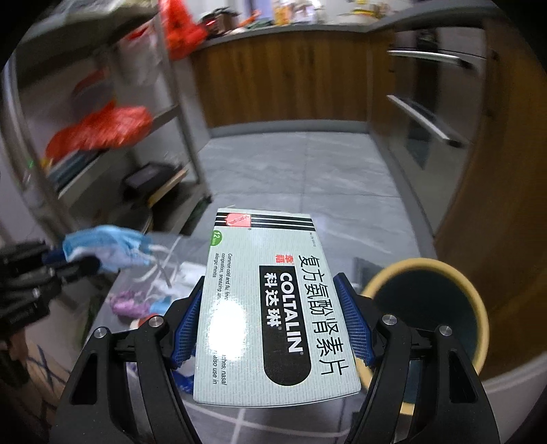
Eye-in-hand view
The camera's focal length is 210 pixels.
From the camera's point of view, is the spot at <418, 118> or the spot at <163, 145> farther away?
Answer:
The spot at <163, 145>
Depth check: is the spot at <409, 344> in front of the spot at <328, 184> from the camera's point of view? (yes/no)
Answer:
Yes
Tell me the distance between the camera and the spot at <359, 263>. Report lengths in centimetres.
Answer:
Approx. 35.2 centimeters
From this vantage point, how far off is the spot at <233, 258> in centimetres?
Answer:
Approx. 11.4 centimeters
